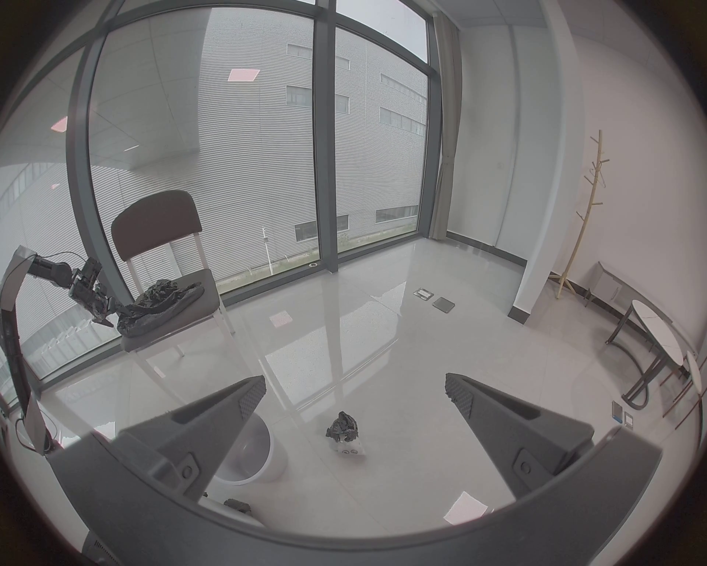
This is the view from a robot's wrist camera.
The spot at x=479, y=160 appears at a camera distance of 172 cm.
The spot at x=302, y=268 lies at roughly 150 cm from the camera.
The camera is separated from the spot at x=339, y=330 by 104 cm.
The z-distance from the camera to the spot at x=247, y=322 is 107 cm.
